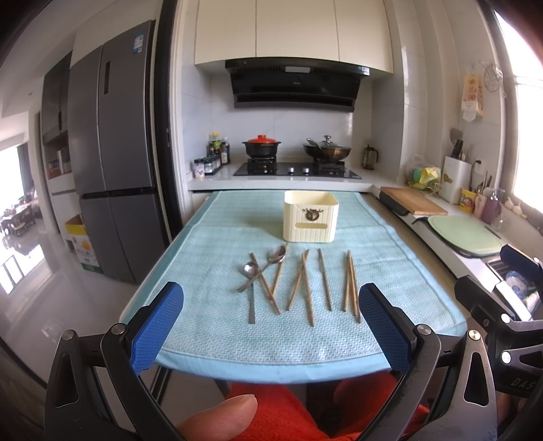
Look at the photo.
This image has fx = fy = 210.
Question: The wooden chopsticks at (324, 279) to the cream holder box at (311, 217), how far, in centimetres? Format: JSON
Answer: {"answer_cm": 19.2}

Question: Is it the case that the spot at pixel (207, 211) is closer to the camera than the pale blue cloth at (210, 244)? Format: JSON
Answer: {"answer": false}

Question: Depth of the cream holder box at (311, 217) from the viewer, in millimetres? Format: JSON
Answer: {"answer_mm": 601}

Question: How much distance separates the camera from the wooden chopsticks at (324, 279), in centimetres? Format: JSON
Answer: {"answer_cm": 48.8}

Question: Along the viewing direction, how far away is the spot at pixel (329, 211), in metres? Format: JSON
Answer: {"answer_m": 0.590}

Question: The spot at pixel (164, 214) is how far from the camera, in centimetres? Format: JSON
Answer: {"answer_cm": 112.2}

